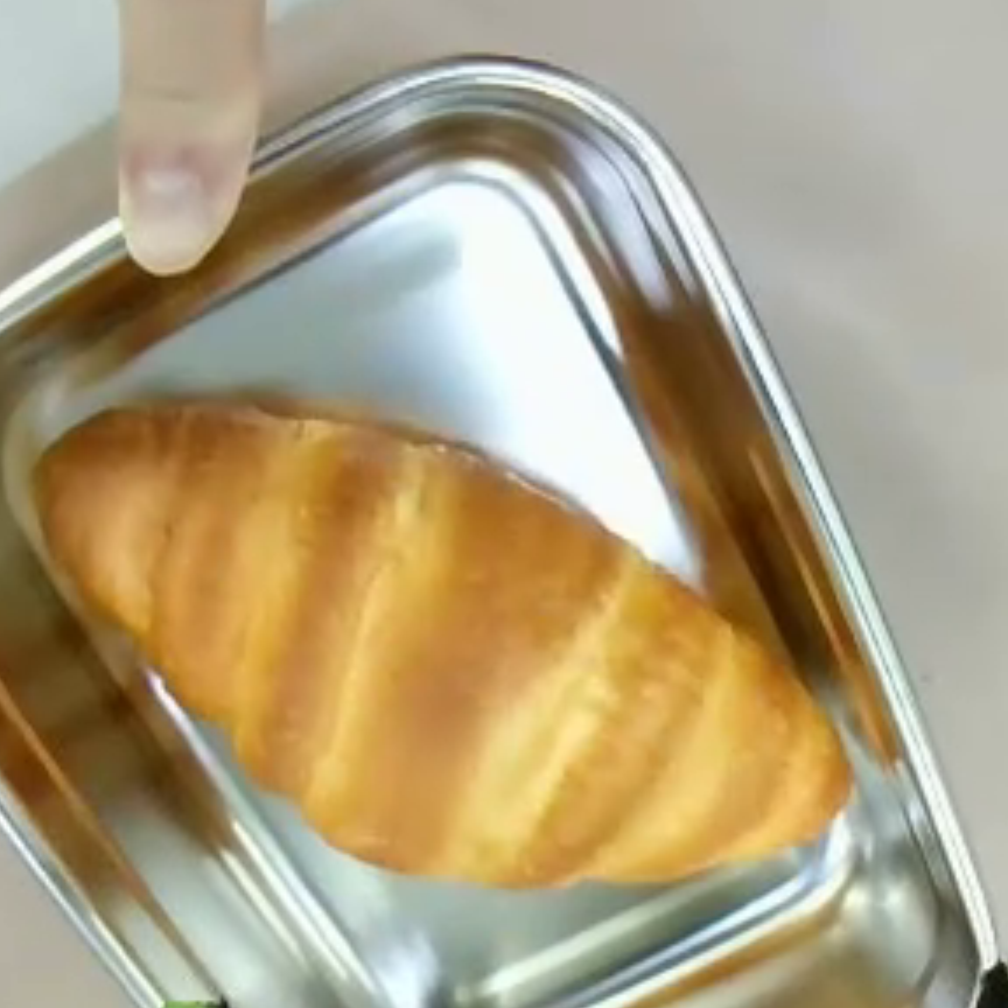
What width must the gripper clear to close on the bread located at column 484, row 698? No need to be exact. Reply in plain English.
Best guess: 6 centimetres.

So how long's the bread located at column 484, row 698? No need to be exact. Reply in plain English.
Around 13 centimetres long.

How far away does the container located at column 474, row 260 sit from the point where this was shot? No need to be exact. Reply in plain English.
About 20 centimetres.

